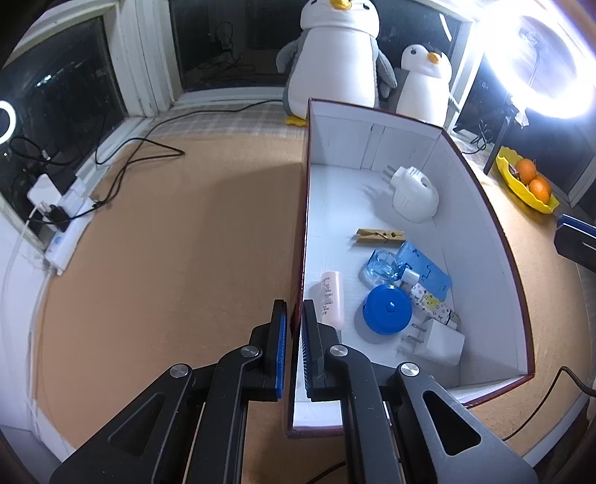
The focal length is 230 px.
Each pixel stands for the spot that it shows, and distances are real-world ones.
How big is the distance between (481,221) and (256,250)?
24.0 centimetres

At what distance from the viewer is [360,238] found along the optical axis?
0.24 meters

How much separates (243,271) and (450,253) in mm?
240

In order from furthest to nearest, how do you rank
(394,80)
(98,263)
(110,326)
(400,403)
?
(394,80) > (98,263) > (110,326) > (400,403)

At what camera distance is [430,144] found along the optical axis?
259 millimetres

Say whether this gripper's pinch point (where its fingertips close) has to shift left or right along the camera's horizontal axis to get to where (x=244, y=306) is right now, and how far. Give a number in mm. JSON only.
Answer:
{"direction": "left", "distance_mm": 46}

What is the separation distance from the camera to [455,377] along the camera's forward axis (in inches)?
6.60

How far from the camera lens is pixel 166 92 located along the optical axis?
1.316 ft

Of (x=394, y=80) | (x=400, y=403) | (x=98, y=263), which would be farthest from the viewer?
(x=394, y=80)

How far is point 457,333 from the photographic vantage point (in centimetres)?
17.3

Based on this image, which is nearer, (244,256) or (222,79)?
(244,256)

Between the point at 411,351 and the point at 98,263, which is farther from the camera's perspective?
the point at 98,263

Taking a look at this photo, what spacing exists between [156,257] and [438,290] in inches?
12.49

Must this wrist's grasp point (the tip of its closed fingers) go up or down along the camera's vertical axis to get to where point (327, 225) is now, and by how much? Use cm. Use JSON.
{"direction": "up", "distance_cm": 6.1}

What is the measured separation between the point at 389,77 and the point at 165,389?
486mm

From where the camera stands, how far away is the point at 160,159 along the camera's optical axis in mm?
325

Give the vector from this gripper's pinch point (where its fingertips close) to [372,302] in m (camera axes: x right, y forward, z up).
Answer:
(0.073, 0.070, -0.016)

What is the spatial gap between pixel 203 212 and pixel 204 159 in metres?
0.11

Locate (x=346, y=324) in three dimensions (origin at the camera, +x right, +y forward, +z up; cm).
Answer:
(5.0, 20.2, -7.1)

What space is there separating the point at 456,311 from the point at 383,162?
0.746 feet

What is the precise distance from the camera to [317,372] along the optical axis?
0.234 feet

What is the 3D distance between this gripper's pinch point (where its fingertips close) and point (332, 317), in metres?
0.07

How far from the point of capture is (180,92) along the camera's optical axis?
435 millimetres

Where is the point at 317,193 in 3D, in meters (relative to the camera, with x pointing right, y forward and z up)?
(0.031, 0.285, 0.069)

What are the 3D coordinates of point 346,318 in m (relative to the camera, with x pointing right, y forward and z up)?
(0.050, 0.205, -0.066)

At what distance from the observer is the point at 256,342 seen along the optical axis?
8.9 centimetres

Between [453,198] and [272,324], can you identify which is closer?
[272,324]
